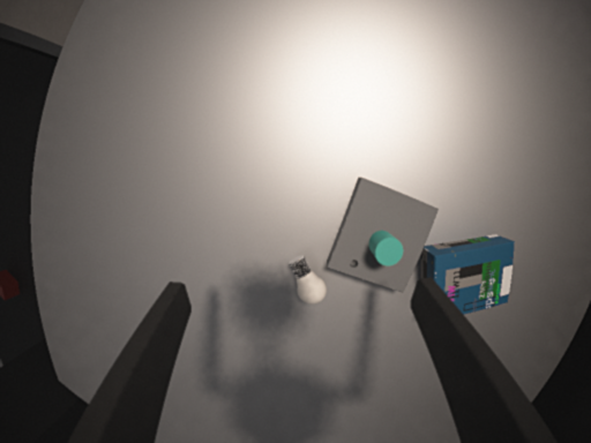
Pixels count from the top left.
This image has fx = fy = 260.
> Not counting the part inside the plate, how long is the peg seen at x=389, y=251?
0.9 in
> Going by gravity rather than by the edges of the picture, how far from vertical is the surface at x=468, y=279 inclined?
90 deg
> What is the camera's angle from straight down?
10 deg
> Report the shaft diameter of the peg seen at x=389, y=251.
0.7 in
